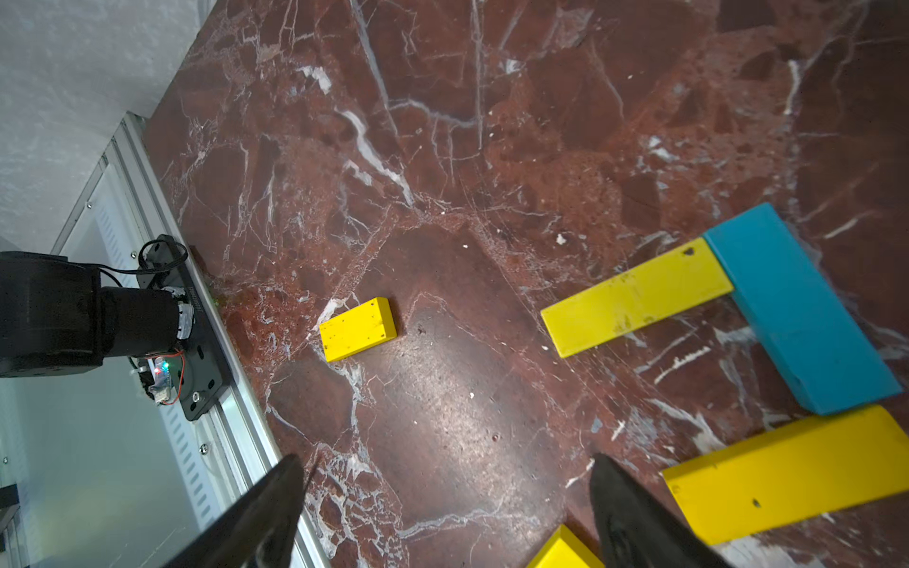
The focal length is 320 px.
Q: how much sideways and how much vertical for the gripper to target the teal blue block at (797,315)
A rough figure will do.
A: right: 16 cm, up: 1 cm
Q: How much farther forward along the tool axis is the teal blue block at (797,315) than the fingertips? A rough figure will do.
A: ~7 cm
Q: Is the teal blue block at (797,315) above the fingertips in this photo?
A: yes
